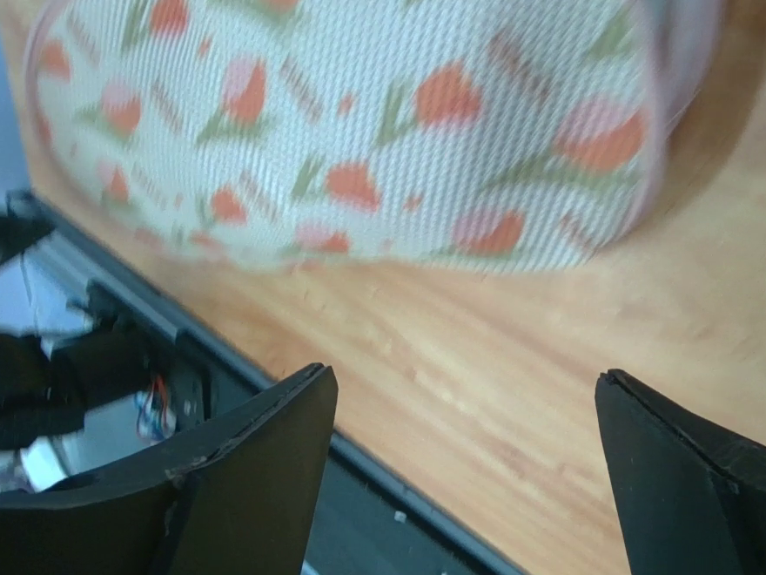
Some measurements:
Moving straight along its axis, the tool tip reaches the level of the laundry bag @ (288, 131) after 94 mm.
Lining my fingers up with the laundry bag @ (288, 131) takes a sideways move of 62 mm to the left.
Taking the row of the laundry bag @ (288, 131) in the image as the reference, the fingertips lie below it.
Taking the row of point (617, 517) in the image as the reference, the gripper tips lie above it.
